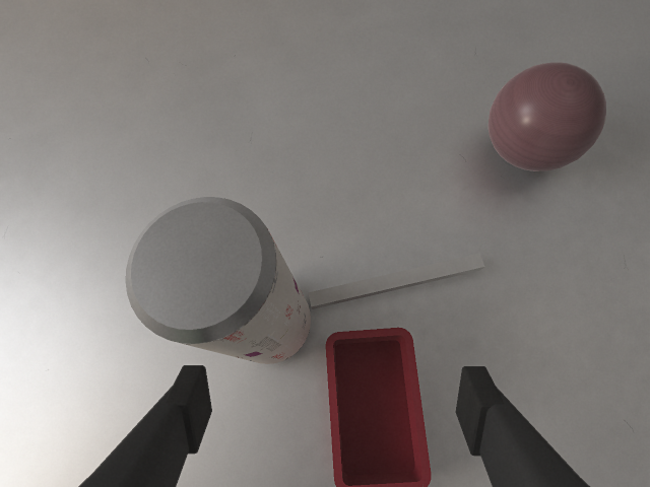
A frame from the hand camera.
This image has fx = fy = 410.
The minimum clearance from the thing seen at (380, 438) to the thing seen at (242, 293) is 14 mm.
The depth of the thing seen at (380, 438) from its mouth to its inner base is 26 mm.
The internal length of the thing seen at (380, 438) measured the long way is 72 mm.
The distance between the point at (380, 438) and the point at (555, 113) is 211 mm.
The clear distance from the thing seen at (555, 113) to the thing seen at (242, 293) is 157 mm.
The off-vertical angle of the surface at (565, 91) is 80 deg.
